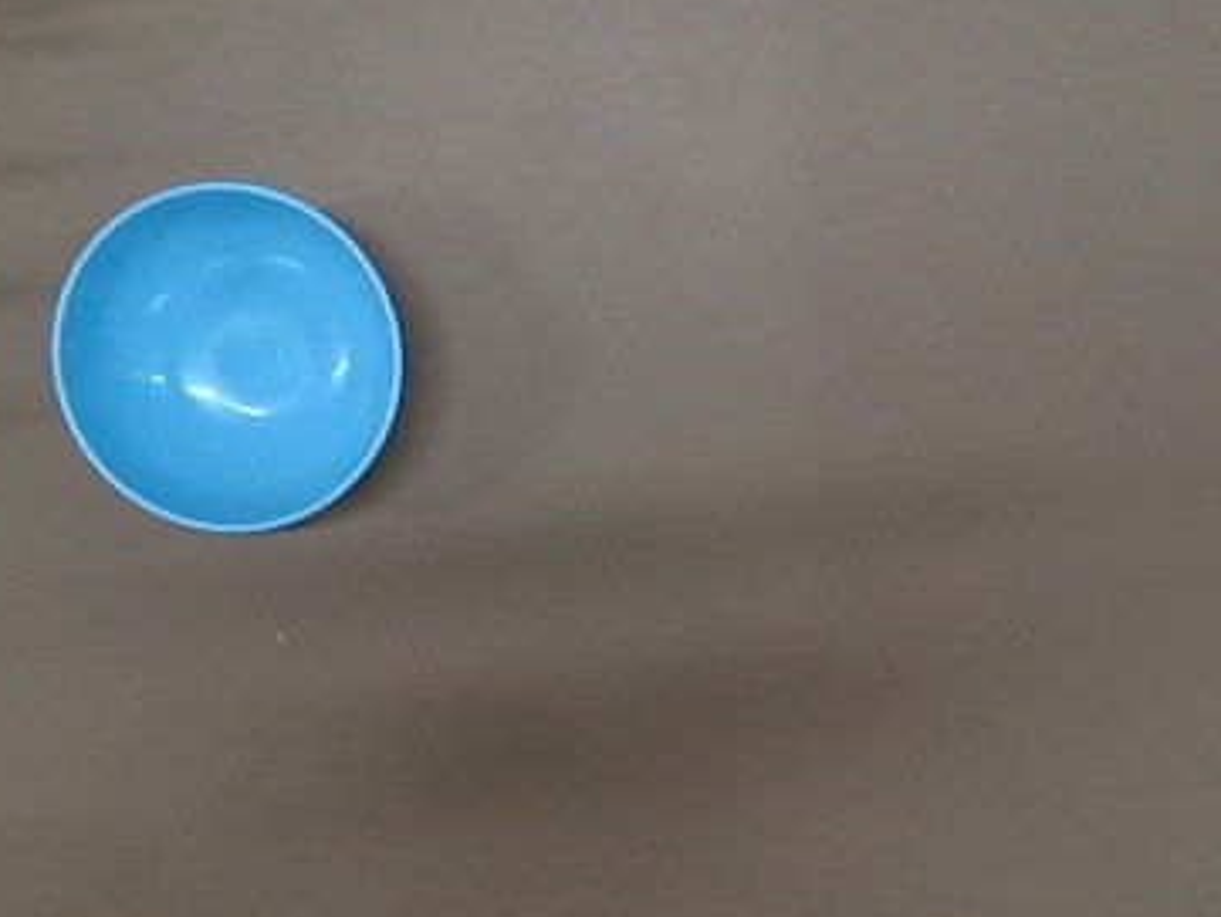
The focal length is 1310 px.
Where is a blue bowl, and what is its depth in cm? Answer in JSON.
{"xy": [221, 323], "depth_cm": 53.8}
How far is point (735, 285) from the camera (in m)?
0.550
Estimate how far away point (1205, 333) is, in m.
0.555
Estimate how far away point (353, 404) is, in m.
0.539
